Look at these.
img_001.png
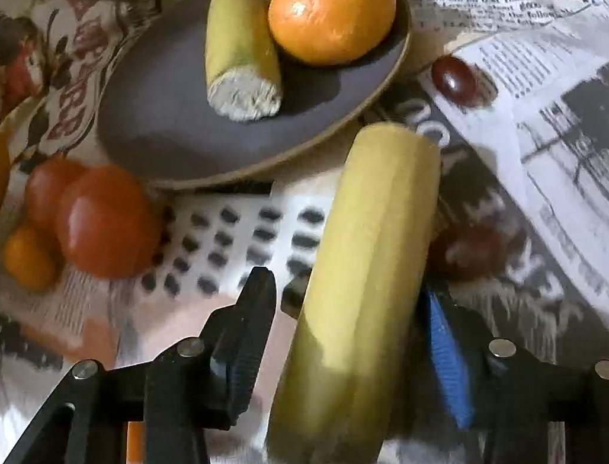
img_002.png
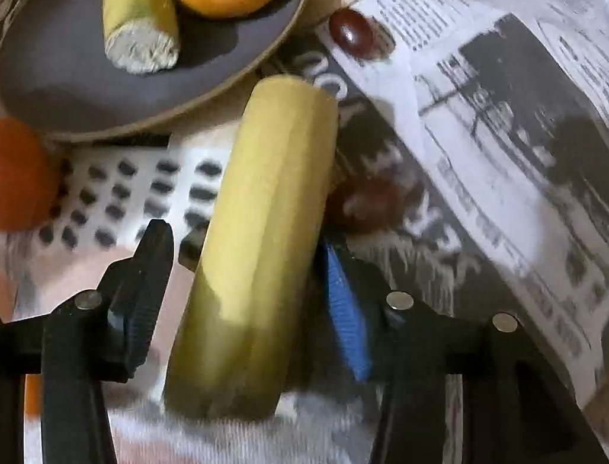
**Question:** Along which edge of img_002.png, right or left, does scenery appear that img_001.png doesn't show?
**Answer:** right

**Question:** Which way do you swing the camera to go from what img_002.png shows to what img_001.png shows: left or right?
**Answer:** left

